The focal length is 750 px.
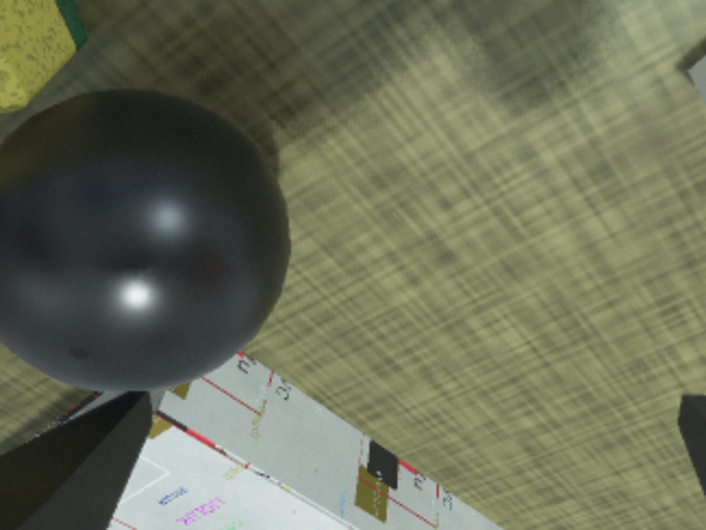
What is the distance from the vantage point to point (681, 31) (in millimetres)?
159

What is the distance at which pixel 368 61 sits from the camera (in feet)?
0.57

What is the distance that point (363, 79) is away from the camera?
0.581 ft

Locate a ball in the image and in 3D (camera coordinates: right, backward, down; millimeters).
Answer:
(124, 242), at (-41, -141, -4)

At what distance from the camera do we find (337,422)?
260 mm

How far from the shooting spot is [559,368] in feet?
0.77

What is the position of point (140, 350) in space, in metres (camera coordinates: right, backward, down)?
(-0.040, -0.149, 0.016)

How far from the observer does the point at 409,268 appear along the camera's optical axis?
0.703ft

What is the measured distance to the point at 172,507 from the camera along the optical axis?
0.788 ft

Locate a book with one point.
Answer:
(287, 511)

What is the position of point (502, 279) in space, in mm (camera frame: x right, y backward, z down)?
(44, -213, 4)

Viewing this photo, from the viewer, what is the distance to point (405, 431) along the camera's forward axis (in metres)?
0.26
